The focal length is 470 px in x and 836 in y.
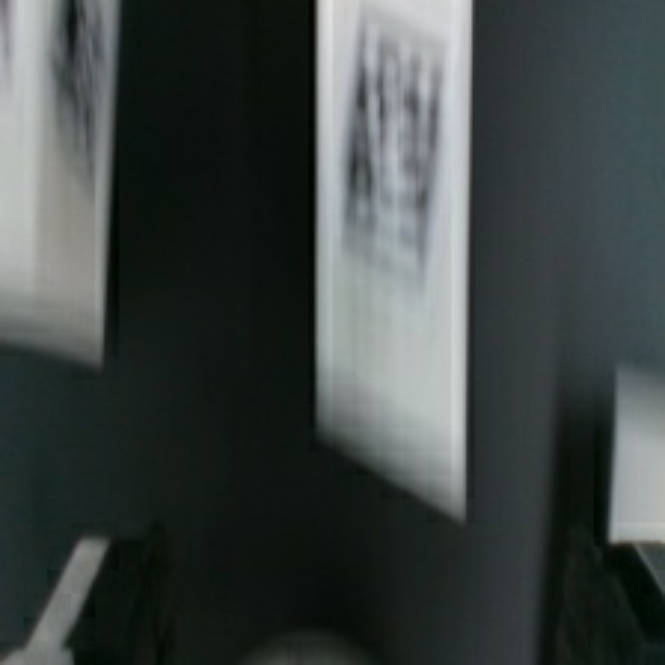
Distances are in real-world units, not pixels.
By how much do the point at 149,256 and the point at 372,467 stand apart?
0.246ft

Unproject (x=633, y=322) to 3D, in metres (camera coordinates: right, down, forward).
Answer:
(0.088, -0.001, 0.139)

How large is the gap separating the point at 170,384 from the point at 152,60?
0.05 m

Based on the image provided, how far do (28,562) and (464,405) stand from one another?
136 millimetres

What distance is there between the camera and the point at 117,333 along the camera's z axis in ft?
0.46

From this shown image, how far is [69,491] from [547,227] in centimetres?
15.0

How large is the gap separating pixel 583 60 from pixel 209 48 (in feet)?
0.35

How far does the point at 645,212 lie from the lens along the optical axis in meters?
0.14

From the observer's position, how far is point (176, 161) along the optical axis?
137mm

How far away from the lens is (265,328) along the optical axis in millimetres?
140

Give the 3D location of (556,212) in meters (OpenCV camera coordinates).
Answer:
(0.064, -0.019, 0.138)

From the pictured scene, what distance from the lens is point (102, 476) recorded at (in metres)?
0.14

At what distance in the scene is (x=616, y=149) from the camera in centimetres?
13.6

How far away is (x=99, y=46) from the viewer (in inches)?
5.19

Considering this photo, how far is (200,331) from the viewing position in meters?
0.14

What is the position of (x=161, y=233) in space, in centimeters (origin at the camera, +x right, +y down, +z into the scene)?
(-5.1, -1.6, 13.8)

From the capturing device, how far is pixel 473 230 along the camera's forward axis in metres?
0.14

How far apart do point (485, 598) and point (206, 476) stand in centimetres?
8.8
